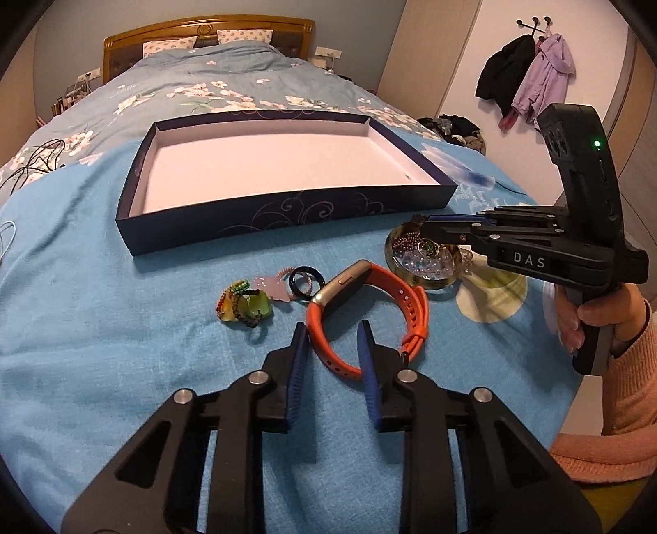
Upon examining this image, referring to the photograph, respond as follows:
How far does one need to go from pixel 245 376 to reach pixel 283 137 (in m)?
0.283

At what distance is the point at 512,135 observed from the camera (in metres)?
1.165

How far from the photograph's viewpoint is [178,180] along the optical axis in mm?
190

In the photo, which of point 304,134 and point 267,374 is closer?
point 267,374

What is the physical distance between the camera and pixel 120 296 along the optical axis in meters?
0.112

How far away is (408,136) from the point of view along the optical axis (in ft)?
1.271

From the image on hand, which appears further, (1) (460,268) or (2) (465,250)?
(2) (465,250)

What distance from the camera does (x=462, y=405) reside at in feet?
0.215

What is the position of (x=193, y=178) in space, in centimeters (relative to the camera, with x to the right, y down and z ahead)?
(-12.5, -7.8, 19.5)

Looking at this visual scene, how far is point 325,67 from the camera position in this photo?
184.9 centimetres

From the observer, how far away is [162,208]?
0.164 meters

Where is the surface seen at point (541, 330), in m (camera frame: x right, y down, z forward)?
(0.200, 0.063, 0.172)

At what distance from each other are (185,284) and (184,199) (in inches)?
3.37

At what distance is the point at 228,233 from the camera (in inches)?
6.31

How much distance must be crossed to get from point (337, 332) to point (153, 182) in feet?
0.680

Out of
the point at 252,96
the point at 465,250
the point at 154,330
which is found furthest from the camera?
the point at 252,96

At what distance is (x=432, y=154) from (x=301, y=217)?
0.309 m

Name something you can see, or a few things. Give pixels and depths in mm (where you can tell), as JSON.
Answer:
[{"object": "bedspread", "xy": [103, 329]}, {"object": "dark tray", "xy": [288, 213], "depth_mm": 170}, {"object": "orange watch band", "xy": [370, 304]}]
